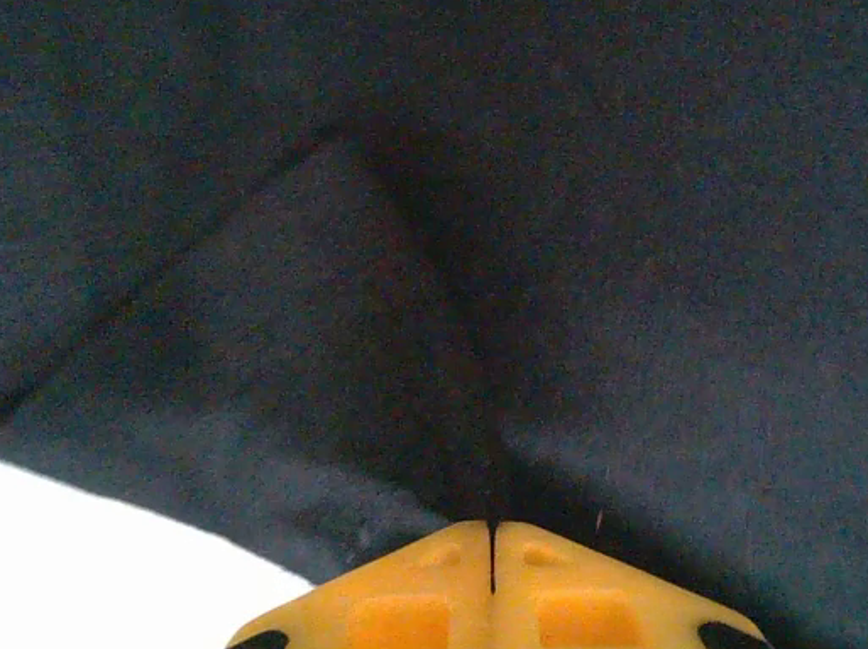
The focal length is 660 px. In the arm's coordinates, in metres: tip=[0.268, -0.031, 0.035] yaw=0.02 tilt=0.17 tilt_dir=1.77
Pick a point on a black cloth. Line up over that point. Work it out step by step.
Black cloth: pixel (390, 223)
Spot straight below the gripper: (494, 483)
Error right in the image ≈ -0.015 m
Error up in the image ≈ 0.044 m
Image right, in the arm's axes = (cos(yaw), sin(yaw)) = (cos(0.02), sin(0.02)) = (1.000, 0.020)
Image up, in the arm's axes = (-sin(yaw), cos(yaw)) = (-0.020, 1.000)
Move = error right · image right + error up · image up = -0.015 · (1.000, 0.020) + 0.044 · (-0.020, 1.000) = (-0.016, 0.044) m
Goal = tip + move = (0.268, -0.031) + (-0.016, 0.044) = (0.252, 0.013) m
Distance to move = √((-0.016)² + 0.044²) = 0.047 m
Already lined up (within 0.02 m)? 0.047 ≥ 0.02, so no
